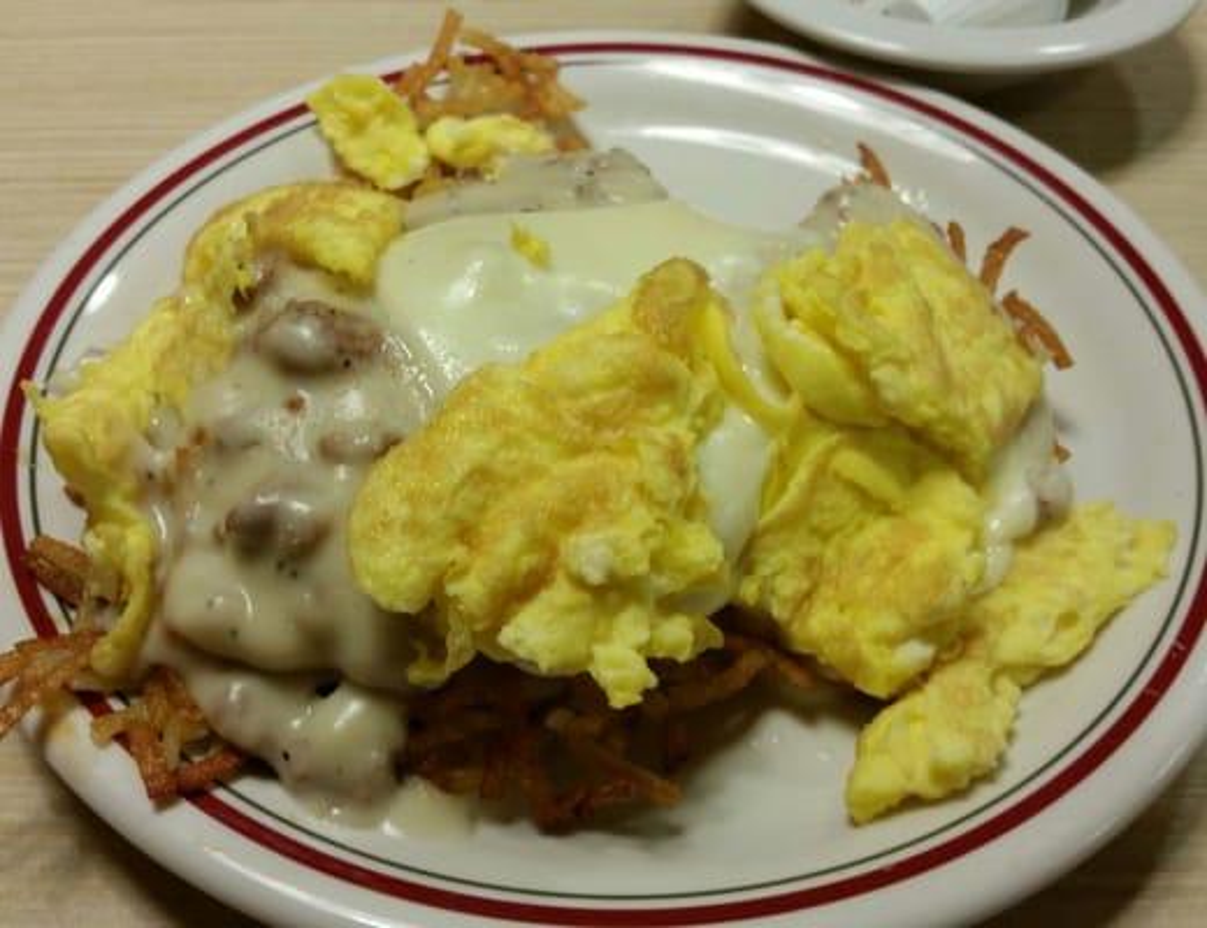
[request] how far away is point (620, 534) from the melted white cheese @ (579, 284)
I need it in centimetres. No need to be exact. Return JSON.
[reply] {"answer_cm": 8}
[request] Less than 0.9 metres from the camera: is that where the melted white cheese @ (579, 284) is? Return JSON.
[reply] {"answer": true}
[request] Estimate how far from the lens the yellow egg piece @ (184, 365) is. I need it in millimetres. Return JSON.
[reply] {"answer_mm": 505}
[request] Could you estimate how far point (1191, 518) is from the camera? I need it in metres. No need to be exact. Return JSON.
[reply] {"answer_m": 0.51}
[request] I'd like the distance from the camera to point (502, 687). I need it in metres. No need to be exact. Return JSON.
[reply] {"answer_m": 0.49}
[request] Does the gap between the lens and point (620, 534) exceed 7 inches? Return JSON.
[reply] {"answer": true}
